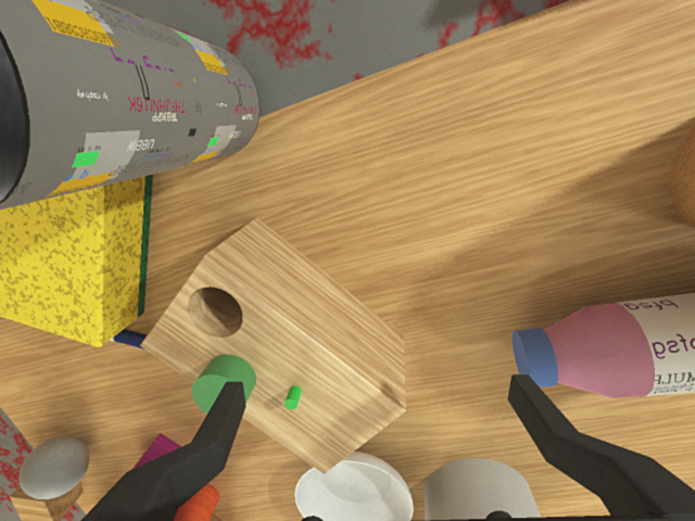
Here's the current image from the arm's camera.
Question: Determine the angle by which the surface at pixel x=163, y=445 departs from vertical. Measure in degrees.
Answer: about 0°

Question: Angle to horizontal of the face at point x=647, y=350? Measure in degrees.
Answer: about 34°

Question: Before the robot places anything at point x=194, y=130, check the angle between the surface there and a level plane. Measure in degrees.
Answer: about 90°

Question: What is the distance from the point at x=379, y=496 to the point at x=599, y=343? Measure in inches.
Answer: about 7.9in

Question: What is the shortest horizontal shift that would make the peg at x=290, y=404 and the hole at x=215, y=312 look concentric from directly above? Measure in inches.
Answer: about 2.1in

